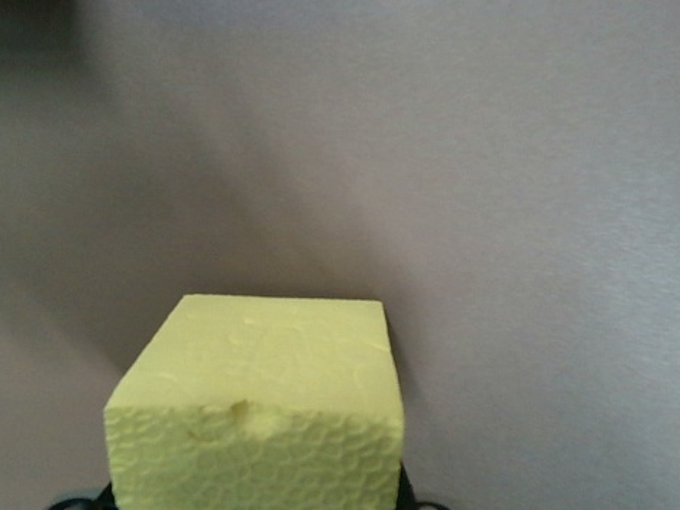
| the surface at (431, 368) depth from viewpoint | 168mm |
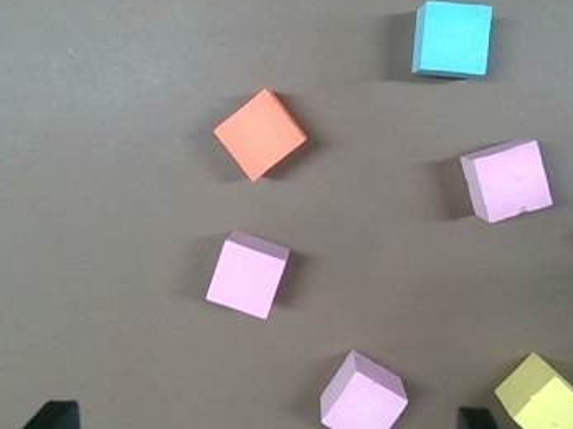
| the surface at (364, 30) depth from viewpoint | 623mm |
